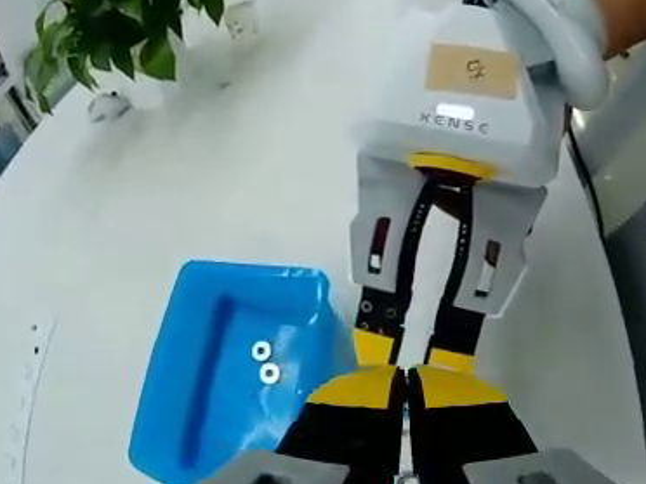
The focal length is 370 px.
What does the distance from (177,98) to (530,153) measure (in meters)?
0.626

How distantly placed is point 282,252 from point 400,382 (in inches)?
8.96

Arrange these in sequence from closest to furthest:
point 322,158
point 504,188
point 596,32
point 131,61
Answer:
point 596,32, point 504,188, point 322,158, point 131,61

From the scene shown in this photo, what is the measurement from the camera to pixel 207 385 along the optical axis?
26.7cm

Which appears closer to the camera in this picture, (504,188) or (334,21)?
(504,188)

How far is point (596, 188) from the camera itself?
305 millimetres

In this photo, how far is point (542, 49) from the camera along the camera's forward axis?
8.3cm

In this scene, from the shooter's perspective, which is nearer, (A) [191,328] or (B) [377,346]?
(B) [377,346]

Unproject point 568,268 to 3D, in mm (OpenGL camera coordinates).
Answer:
(196, -26, -249)

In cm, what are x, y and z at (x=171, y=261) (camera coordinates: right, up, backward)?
(-15.7, -2.2, -35.6)

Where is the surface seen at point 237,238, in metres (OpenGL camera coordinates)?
(-0.084, 0.002, -0.353)

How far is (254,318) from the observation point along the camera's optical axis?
0.965 ft

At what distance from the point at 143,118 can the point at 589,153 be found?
0.667 metres

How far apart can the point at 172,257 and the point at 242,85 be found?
319 mm

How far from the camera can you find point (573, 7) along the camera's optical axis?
0.225 ft

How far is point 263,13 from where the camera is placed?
0.776 m

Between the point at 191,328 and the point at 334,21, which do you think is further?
the point at 334,21

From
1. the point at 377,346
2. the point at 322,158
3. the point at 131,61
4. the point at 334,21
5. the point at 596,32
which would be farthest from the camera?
the point at 334,21

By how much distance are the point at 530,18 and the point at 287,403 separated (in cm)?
26.2

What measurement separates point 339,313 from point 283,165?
0.619ft

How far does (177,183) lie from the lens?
1.407ft

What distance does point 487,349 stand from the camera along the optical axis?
235 millimetres

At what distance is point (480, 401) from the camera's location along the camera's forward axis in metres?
0.080
